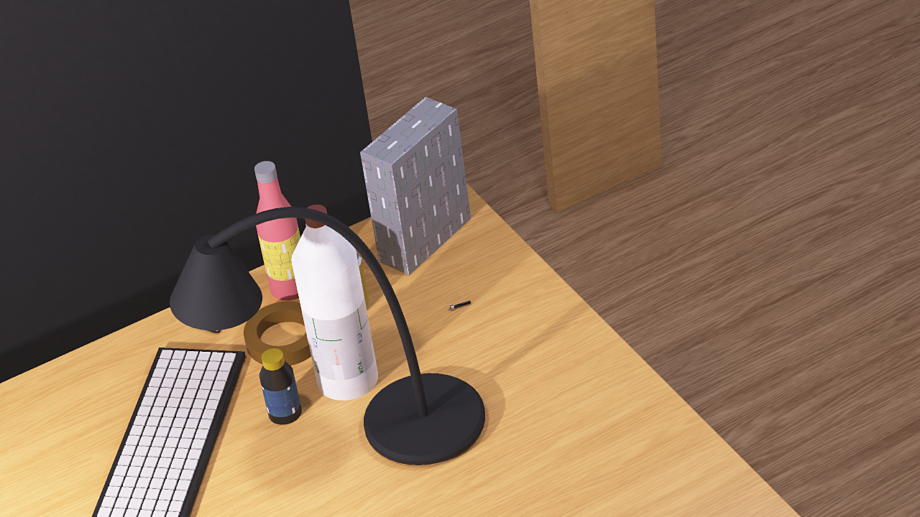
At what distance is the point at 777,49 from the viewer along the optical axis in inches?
190.19

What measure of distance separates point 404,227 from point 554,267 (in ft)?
4.54

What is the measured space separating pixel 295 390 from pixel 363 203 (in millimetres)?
863

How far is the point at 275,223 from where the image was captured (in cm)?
292.1

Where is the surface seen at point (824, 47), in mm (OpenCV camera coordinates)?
(870, -505, 4820)

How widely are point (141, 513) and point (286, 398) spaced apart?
0.25 m

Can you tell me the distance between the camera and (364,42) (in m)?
5.03

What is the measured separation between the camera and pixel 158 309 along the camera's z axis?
11.492 ft

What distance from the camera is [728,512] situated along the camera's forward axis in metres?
2.62

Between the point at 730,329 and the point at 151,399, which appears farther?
the point at 730,329

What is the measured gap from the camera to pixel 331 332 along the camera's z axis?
9.045 feet

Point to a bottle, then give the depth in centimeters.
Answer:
(334, 311), 273.3 centimeters

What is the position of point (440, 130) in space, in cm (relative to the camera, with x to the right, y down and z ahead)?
(-2.8, -18.8, 296.0)

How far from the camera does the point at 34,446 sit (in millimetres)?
2838

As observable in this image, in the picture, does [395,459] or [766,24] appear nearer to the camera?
[395,459]

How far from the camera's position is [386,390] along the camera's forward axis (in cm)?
282.5

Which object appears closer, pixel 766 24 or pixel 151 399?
pixel 151 399

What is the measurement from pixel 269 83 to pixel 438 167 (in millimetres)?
492
